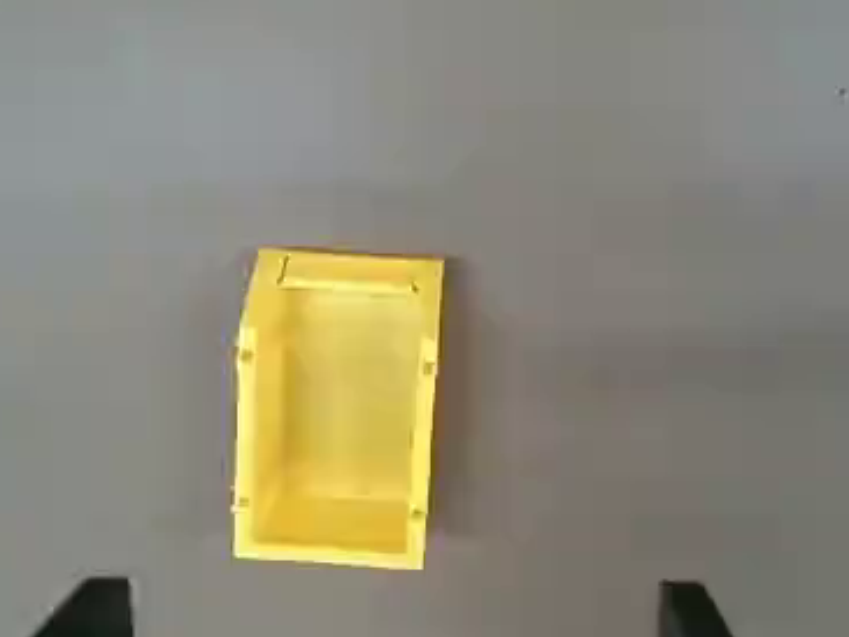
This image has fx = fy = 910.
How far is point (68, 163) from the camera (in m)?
0.57
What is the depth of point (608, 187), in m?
0.57
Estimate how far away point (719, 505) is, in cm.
60.5
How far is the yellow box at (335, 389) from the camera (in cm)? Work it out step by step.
Actual size ≈ 18.8 cm
Endpoints: (325, 562), (343, 253)
Size in pixels = √((343 - 325)² + (562 - 253)²) = 310 px
Distance = focal length × actual size / size in pixels = 910 × 18.8 / 310 = 55.2 cm
